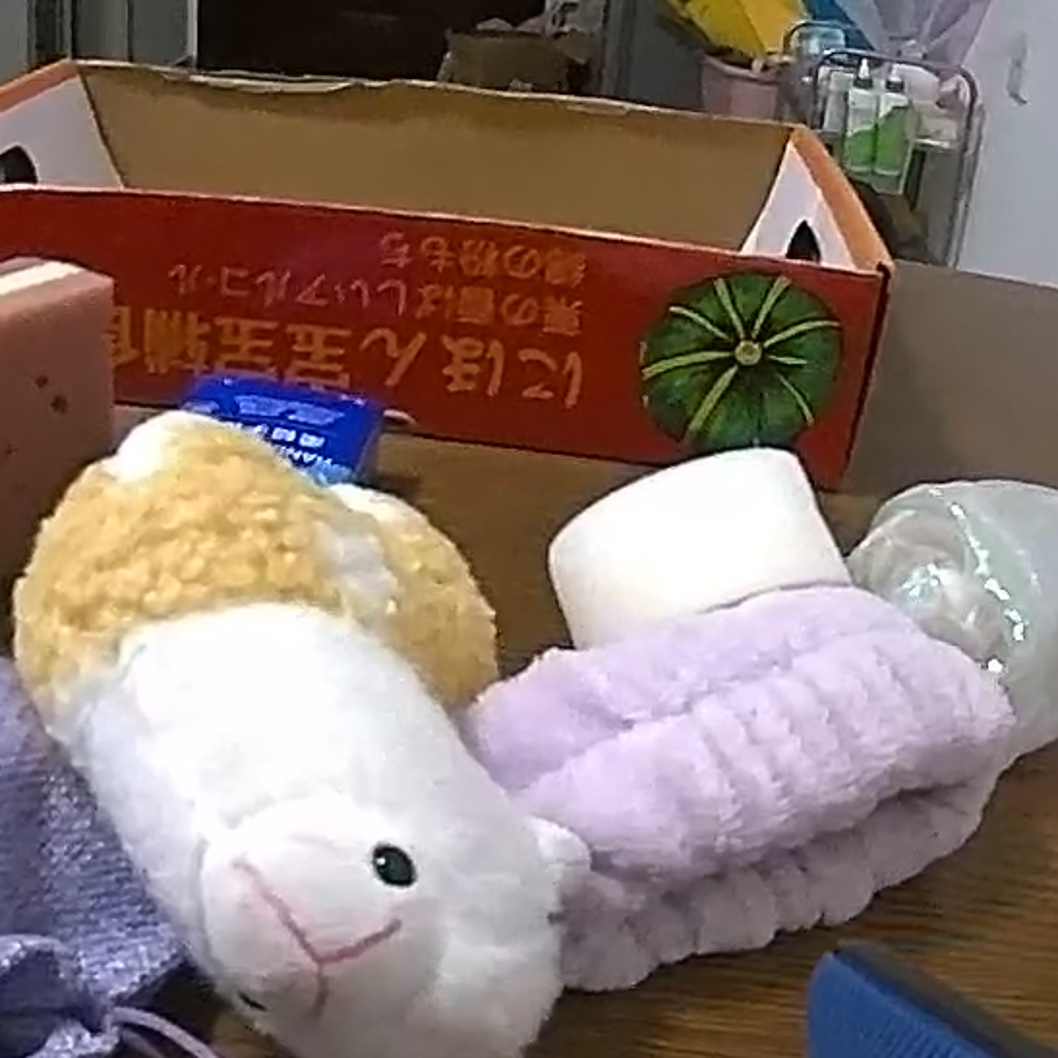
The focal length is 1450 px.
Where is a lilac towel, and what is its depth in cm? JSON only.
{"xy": [755, 766], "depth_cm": 22.8}
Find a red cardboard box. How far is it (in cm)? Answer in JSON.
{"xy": [573, 277], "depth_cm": 39.5}
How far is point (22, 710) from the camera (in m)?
0.24
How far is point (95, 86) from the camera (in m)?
0.61
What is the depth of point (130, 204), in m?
0.40
